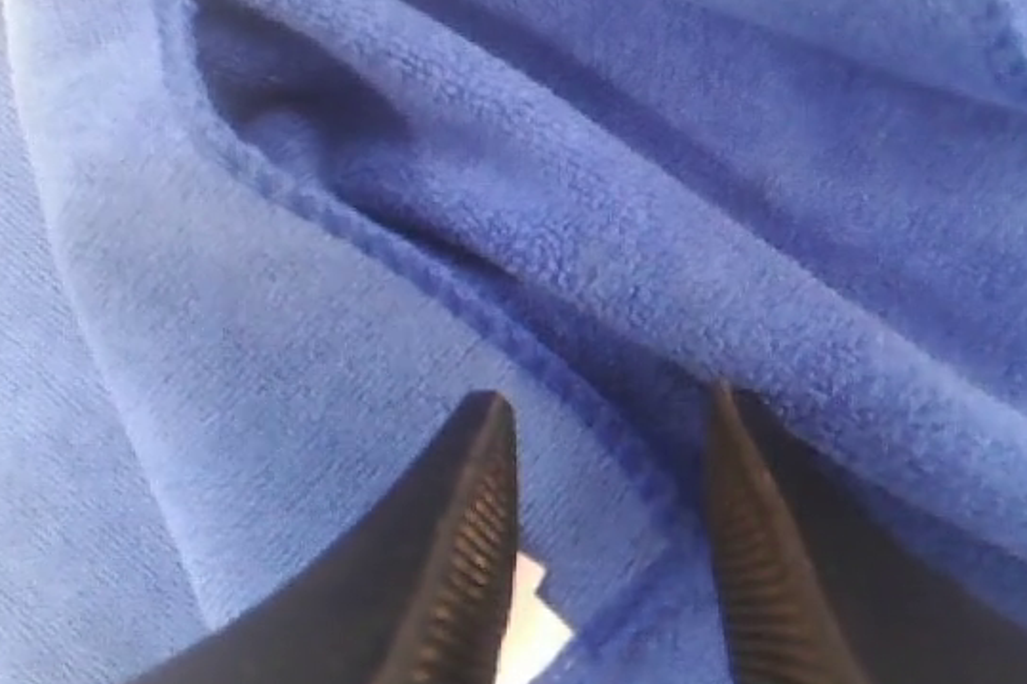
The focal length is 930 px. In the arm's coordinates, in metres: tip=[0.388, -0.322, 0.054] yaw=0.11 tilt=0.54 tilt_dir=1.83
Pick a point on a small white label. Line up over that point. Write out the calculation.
Small white label: at (528, 633)
Where the gripper would land: (610, 458)
Offset right in the image ≈ -0.010 m
Offset up in the image ≈ -0.022 m
Image right, in the arm's axes = (cos(yaw), sin(yaw)) = (cos(0.11), sin(0.11)) = (0.994, 0.110)
Image up, in the arm's axes = (-sin(yaw), cos(yaw)) = (-0.110, 0.994)
Move = offset right × image right + offset up × image up = -0.010 × (0.994, 0.110) + (-0.022) × (-0.110, 0.994) = (-0.008, -0.023) m
Goal = tip + move = (0.388, -0.322) + (-0.008, -0.023) = (0.380, -0.345) m
Length of the move = √((-0.008)² + (-0.023)²) = 0.024 m
Already lined up (within 0.02 m)? 0.024 ≥ 0.02, so no
